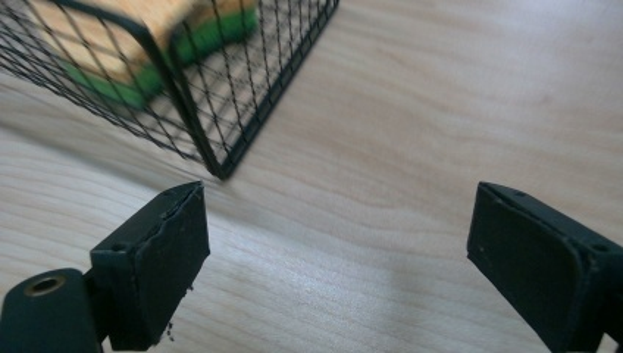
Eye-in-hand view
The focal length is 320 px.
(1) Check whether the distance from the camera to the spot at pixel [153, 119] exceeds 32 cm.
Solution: no
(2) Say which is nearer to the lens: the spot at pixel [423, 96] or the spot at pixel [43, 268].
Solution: spot at pixel [43, 268]
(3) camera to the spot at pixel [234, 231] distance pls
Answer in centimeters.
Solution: 13.3
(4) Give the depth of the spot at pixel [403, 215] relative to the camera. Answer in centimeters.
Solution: 13.8
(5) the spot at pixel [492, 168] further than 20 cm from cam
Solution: no
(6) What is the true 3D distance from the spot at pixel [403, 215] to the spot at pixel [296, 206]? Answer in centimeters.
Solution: 4.7
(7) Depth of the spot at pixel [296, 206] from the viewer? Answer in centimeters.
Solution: 13.9
